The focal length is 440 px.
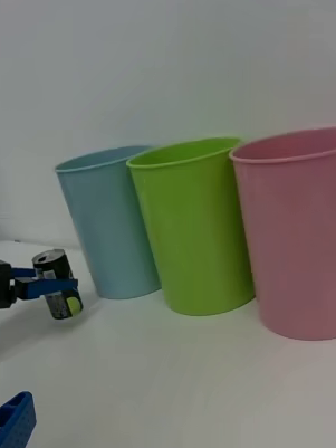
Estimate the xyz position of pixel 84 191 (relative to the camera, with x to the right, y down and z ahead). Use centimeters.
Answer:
(-11.7, -4.4, 63.4)

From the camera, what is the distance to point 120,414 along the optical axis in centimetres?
44.3

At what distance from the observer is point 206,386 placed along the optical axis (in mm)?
454

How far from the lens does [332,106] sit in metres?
0.502

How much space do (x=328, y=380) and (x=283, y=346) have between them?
77 millimetres

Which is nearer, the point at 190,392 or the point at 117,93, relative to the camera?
the point at 190,392

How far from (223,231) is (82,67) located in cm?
37.8

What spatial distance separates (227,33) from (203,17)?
3.9cm

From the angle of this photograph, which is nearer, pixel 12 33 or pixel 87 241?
pixel 87 241

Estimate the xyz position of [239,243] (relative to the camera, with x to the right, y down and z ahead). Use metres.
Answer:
(0.092, 0.025, 0.563)

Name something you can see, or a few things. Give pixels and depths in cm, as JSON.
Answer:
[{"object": "can", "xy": [55, 267], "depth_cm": 65.1}]

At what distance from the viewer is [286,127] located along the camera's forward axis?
55.2cm

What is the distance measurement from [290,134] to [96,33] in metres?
0.339

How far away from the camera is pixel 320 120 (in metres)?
0.518

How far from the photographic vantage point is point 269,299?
0.499 m

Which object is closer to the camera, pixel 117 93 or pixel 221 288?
pixel 221 288

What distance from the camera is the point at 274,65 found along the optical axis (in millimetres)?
530

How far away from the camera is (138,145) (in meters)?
0.724
